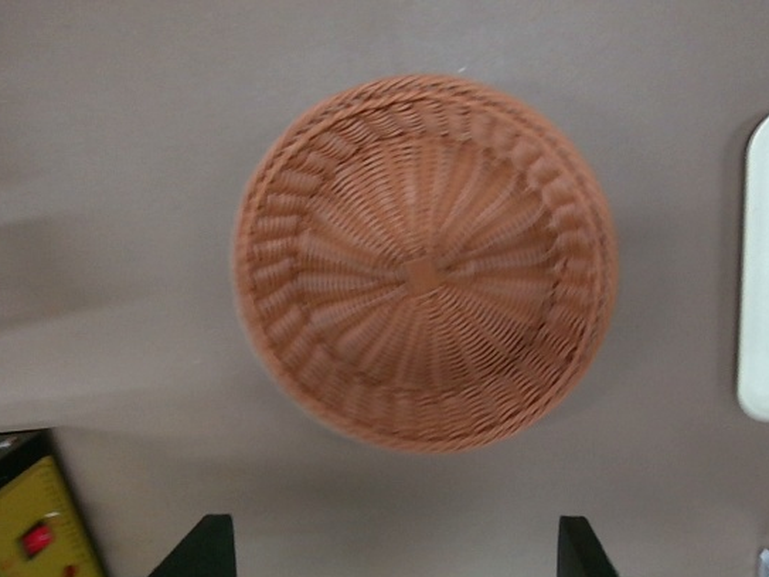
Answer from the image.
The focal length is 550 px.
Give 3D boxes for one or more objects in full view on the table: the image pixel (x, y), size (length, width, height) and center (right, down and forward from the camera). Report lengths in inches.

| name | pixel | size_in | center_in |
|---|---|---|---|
| round wicker basket | [424, 264] | [11.0, 10.9, 2.4] | [1.3, -0.3, 17.4] |

